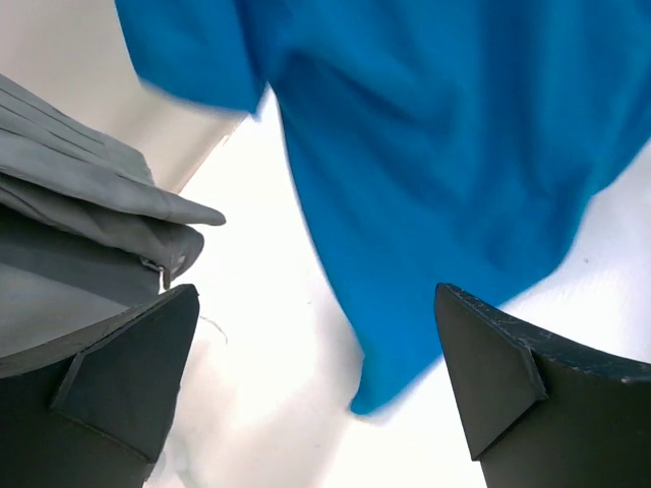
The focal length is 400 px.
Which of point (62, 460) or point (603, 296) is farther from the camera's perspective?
point (603, 296)

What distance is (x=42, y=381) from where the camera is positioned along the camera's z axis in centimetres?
7.1

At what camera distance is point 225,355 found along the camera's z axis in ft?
1.667

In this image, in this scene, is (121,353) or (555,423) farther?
(121,353)

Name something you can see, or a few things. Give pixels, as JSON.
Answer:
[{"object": "shirt", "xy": [448, 153]}]

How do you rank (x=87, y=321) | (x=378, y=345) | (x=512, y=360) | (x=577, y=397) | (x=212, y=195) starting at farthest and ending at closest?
(x=212, y=195)
(x=378, y=345)
(x=87, y=321)
(x=512, y=360)
(x=577, y=397)

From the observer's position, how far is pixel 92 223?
0.200 m

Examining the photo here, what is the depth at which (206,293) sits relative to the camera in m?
0.566

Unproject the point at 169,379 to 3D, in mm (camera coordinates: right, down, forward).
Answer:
(-50, 41, 124)

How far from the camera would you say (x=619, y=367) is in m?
0.069

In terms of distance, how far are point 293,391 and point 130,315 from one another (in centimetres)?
37.5

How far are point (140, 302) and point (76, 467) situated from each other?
14.9 centimetres

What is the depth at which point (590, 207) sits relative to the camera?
0.433 metres

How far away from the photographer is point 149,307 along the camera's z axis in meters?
0.116

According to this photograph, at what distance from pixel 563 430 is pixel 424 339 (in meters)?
0.340

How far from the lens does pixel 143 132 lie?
63.3 centimetres

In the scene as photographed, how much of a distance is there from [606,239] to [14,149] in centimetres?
49.1

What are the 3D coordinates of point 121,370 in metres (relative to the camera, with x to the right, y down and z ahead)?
(-0.051, 0.030, 0.097)
